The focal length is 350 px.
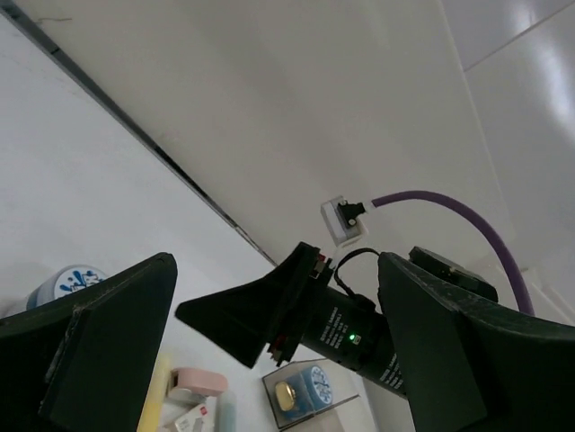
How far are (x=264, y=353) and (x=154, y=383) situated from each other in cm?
25.3

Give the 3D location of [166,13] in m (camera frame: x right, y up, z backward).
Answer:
(-0.199, 0.333, -0.561)

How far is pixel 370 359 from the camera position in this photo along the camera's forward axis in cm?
27.9

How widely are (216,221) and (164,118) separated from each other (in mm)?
220

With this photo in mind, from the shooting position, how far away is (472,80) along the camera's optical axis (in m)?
0.712

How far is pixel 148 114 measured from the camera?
65.8 cm

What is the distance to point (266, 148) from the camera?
721 mm

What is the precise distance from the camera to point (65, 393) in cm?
7.5

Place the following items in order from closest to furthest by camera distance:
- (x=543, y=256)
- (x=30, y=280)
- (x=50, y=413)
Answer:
(x=50, y=413)
(x=30, y=280)
(x=543, y=256)

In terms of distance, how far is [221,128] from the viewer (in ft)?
2.250

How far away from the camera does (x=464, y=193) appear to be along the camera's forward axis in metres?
0.835

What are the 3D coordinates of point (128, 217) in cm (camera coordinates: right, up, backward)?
(-22.7, 0.5, -49.4)

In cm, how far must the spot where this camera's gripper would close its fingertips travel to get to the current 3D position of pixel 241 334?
13.9

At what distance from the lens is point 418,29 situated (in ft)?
1.999

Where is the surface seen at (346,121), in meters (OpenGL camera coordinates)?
(0.112, 0.197, -0.700)

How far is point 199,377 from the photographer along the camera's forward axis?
1.289 ft

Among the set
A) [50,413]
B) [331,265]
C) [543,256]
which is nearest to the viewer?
[50,413]

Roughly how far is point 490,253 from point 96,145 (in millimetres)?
981

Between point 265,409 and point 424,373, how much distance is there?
0.481 meters

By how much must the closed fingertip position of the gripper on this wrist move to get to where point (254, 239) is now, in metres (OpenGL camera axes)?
(-0.080, -0.029, -0.709)

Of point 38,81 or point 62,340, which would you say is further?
point 38,81

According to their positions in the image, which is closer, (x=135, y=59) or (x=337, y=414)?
(x=135, y=59)

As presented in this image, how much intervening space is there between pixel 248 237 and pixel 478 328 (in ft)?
2.551

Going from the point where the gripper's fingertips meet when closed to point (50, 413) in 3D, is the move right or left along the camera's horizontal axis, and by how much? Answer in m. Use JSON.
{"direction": "left", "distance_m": 0.044}

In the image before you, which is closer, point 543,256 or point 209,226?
point 209,226

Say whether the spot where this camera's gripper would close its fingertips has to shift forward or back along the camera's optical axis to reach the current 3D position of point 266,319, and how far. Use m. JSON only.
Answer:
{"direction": "forward", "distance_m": 0.117}

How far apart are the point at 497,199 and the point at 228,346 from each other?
0.826 meters
